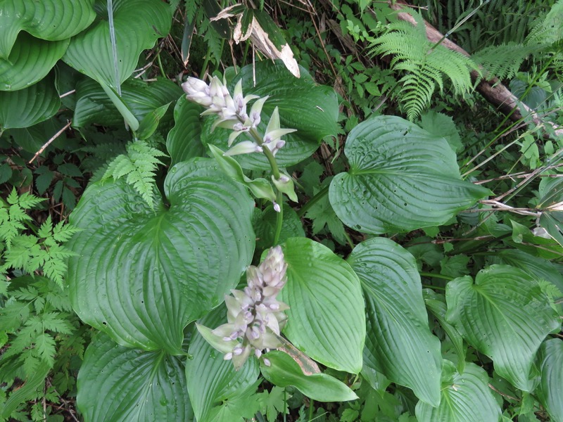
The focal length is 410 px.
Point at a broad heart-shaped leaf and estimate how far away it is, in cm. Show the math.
Location: (159, 254)
Edge pixels: (79, 316), (243, 189)
Size in the image = sqrt((243 - 79)**2 + (316 - 189)**2) = 207 px
Real size ~ 23.7 cm
Distance from the camera = focal length * real size / size in the image = 410 * 23.7 / 207 = 46.9 cm
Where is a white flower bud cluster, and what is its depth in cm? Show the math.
Location: (255, 312)
Edge pixels: (235, 367), (280, 247)
Size in the image = sqrt((280 - 235)**2 + (367 - 247)**2) = 128 px
Real size ~ 12.2 cm
Distance from the camera = focal length * real size / size in the image = 410 * 12.2 / 128 = 39.1 cm
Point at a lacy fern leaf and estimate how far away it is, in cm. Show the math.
Location: (422, 64)
Edge pixels: (387, 32), (460, 93)
Size in the image = sqrt((460 - 387)**2 + (93 - 32)**2) = 95 px
Real size ~ 16.3 cm
Distance from the camera = focal length * real size / size in the image = 410 * 16.3 / 95 = 70.3 cm
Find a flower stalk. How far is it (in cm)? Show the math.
Location: (242, 124)
Edge pixels: (195, 78), (295, 200)
Size in the image = sqrt((295 - 195)**2 + (200 - 78)**2) = 158 px
Real size ~ 15.5 cm
Distance from the camera = focal length * real size / size in the image = 410 * 15.5 / 158 = 40.2 cm
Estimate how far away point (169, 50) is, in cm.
71.1
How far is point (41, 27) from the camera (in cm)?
47.4
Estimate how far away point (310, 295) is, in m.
0.486
